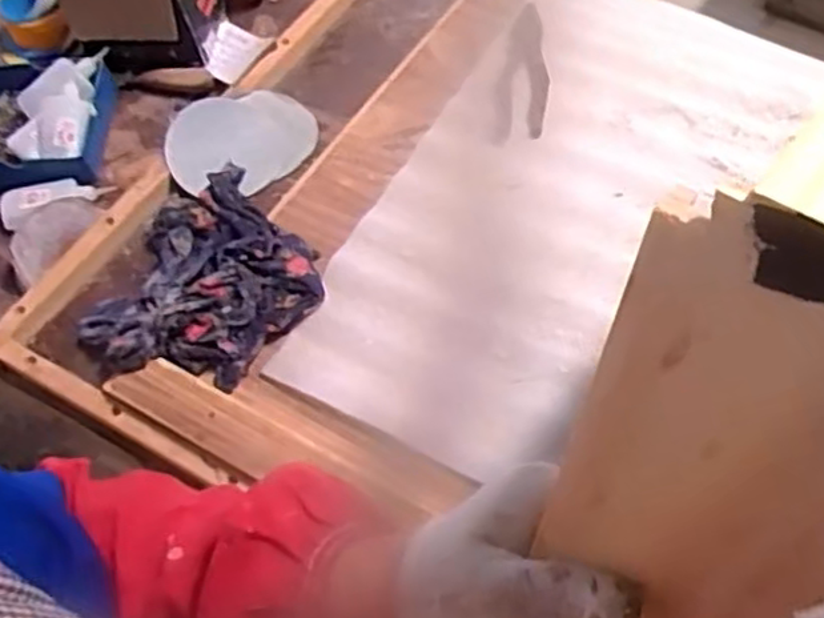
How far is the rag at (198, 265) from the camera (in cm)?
75.2
